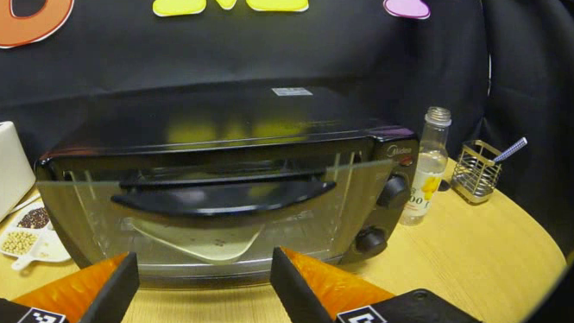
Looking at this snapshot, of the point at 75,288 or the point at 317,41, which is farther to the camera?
the point at 317,41

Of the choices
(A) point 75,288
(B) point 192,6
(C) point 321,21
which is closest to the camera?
(A) point 75,288

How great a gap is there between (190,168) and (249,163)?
42 mm

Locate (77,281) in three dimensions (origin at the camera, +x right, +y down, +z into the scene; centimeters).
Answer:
(-8.7, 6.5, 8.6)

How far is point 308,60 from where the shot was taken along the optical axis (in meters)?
0.56

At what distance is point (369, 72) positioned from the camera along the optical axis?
1.999 feet

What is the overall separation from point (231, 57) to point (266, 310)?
0.49 metres

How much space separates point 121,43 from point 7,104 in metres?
0.31

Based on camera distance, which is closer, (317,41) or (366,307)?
(366,307)

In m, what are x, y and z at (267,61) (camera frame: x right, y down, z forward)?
(-0.032, -0.229, 0.530)

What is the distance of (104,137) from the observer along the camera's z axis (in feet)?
0.62

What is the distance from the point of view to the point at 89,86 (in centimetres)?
41.5

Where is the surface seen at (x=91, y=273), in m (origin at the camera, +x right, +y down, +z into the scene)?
(-0.086, 0.064, 0.096)

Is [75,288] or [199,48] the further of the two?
[199,48]

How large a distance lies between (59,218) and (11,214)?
0.30 metres

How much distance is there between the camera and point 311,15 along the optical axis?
20.40 inches

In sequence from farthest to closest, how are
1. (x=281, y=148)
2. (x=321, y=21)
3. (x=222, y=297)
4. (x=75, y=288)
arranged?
(x=321, y=21)
(x=222, y=297)
(x=281, y=148)
(x=75, y=288)

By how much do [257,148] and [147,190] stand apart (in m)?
0.08

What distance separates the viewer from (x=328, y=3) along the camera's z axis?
51.8 centimetres

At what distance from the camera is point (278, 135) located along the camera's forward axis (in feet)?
0.68

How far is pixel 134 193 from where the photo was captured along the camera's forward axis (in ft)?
0.55

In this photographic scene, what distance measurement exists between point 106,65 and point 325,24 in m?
0.47

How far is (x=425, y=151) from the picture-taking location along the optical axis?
343 mm
